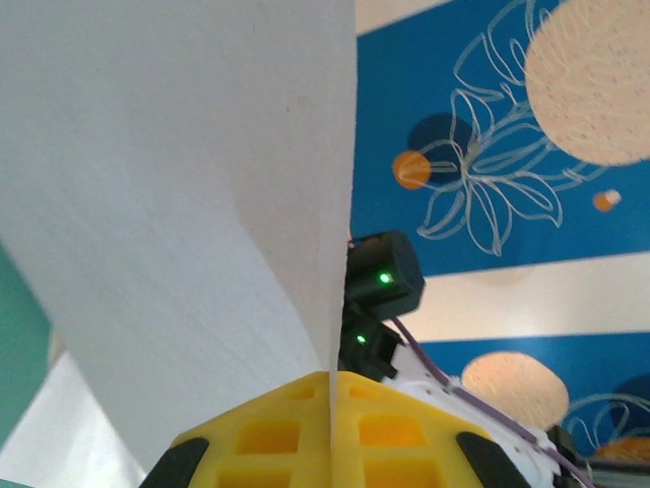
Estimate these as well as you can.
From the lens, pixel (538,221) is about 0.616 meters away.
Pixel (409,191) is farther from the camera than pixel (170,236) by 0.355 meters.
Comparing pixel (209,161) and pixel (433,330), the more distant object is pixel (433,330).
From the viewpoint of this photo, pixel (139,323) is 0.352 meters away.
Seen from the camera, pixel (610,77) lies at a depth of 0.534 meters.
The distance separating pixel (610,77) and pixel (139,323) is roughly 0.651 meters.
